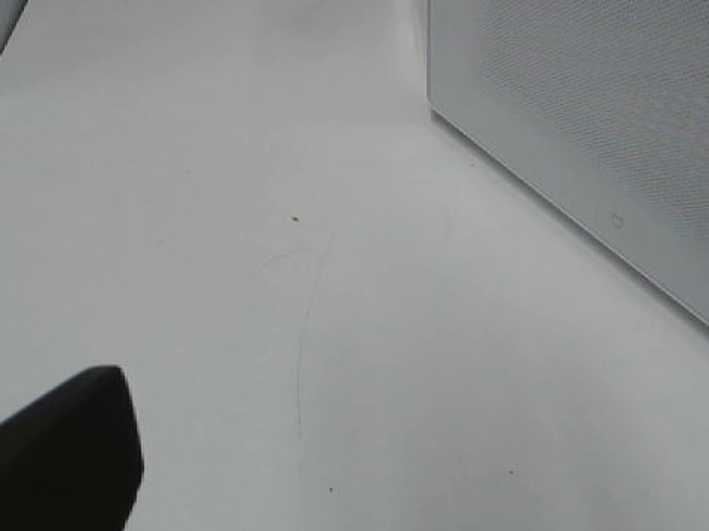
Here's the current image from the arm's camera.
| the faint curved scratch at (x=300, y=351) side relative to gripper (left/right) | Left |
| gripper advance to level with the faint curved scratch at (x=300, y=351) | 26.5 cm |
